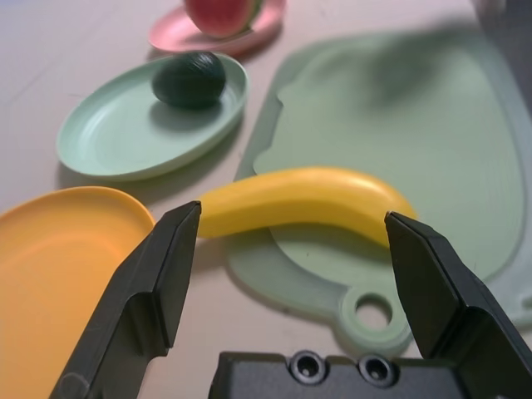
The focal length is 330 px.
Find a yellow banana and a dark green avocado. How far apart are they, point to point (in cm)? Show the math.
Yellow banana: at (346, 199), depth ≈ 18.3 cm
Dark green avocado: at (191, 81), depth ≈ 29.9 cm
Offset in the image plane ≈ 15.7 cm
Depth offset = 29.9 − 18.3 = 11.6 cm
Distance = √(offset in the image plane² + depth offset²) = √(15.7² + 11.6²) = 19.5 cm
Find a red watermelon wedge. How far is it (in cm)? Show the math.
Pixel: (220, 18)
Edges: (190, 19), (253, 19)
Apparent span = 253 − 190 = 63 px
Actual span ≈ 7.9 cm
Distance from the camera = focal length × actual span ÷ apparent span = 330 × 7.9 ÷ 63 = 41.4 cm
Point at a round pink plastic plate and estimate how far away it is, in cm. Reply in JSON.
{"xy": [174, 33], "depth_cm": 46.7}
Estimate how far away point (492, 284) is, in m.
0.162
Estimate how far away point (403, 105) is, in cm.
27.1
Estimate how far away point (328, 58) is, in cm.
34.9
